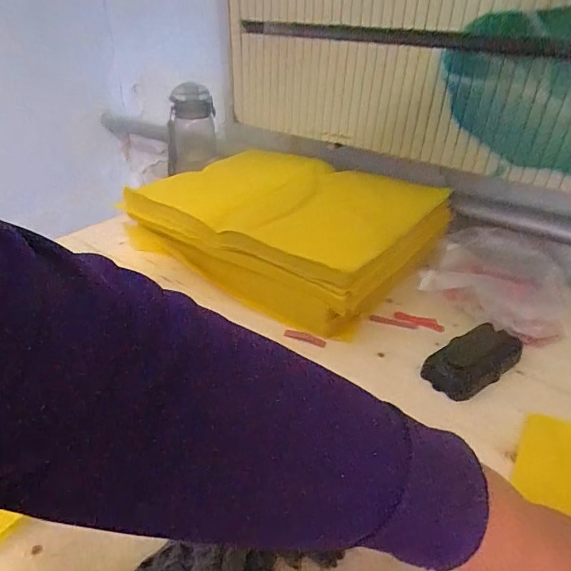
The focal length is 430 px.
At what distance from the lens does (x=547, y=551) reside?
23.3 cm

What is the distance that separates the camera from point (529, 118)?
51.0cm

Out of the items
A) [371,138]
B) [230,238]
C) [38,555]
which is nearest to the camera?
[38,555]

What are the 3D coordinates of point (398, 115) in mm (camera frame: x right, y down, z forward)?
(159, -240, 603)

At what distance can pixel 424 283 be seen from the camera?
0.456 meters

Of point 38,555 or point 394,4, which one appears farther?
point 394,4

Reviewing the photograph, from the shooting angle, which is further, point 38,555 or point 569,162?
point 569,162

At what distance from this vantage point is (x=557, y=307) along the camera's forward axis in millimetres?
454

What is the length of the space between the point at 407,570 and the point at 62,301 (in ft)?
0.851

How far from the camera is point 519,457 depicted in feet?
1.105

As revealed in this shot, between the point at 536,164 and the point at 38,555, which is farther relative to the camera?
the point at 536,164

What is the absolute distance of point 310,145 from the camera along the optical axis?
2.333ft

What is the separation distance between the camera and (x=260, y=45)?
0.710 m

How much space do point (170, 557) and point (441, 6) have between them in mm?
615

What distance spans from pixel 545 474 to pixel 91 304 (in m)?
0.339

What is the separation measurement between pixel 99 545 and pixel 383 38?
648 mm

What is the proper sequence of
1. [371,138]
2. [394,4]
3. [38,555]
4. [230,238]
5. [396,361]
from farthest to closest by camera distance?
[371,138] > [394,4] > [230,238] > [396,361] > [38,555]

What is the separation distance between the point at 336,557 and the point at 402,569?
0.042 meters

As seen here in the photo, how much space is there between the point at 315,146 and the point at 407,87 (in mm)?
179

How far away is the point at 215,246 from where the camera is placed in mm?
531

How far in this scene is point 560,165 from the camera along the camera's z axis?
0.504 m

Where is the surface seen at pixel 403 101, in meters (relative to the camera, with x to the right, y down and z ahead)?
(0.164, -0.254, 0.589)

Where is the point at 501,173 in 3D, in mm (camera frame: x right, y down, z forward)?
(277, -144, 546)
